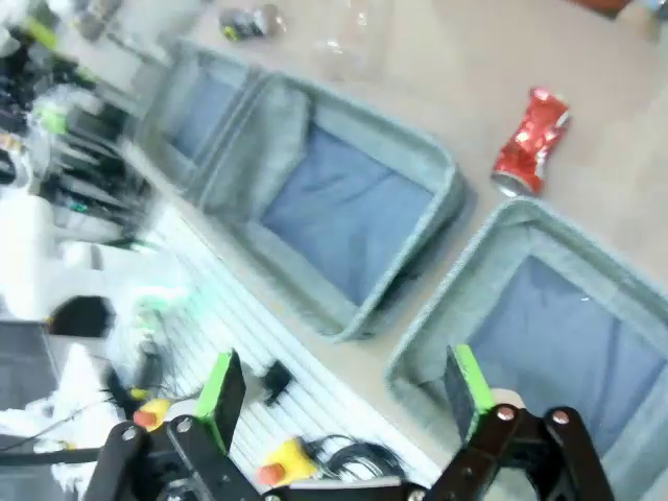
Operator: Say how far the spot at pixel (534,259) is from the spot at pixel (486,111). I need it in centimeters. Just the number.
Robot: 19.1
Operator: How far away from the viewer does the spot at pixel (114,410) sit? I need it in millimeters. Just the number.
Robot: 757
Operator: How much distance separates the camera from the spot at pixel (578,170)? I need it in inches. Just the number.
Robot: 13.9
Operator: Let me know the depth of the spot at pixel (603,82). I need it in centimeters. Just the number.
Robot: 34.2
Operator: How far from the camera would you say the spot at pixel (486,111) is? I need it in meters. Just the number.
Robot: 0.413
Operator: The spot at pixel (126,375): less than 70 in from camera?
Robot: yes
